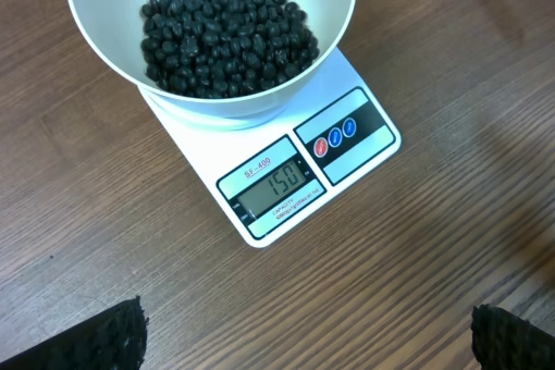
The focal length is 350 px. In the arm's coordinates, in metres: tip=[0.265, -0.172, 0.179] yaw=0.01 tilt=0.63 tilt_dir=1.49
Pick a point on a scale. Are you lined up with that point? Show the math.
Scale: at (352, 152)
Going straight down, the gripper lands at: (299, 280)
Gap right in the image: about 0.039 m
Gap up in the image: about 0.101 m
Image right, in the arm's axes = (cos(yaw), sin(yaw)) = (cos(0.01), sin(0.01)) = (1.000, 0.010)
Image up, in the arm's axes = (-sin(yaw), cos(yaw)) = (-0.010, 1.000)
Move = gap right * image right + gap up * image up = 0.039 * (1.000, 0.010) + 0.101 * (-0.010, 1.000) = (0.038, 0.101) m
New position = tip + move = (0.265, -0.172) + (0.038, 0.101) = (0.303, -0.071) m
Length of the move = sqrt(0.038^2 + 0.101^2) = 0.108 m
Lined up (within 0.02 m)? 0.108 >= 0.02, so no
